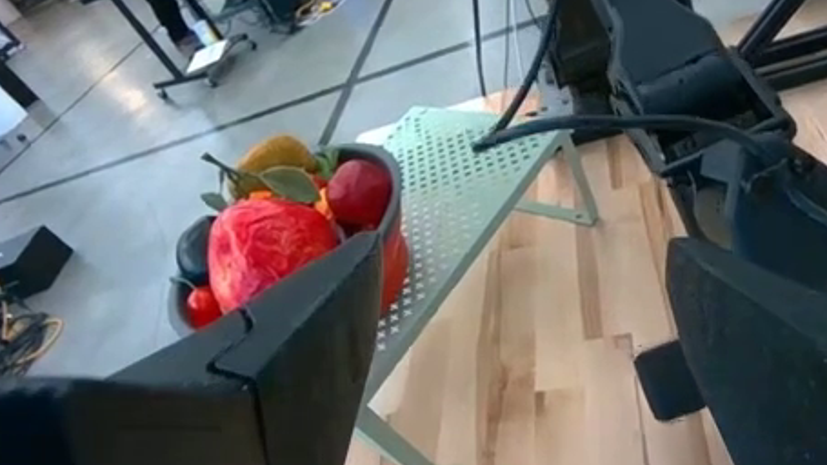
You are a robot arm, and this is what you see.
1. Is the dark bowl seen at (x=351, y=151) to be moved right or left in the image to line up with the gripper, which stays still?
right
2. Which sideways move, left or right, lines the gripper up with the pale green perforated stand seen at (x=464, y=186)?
left
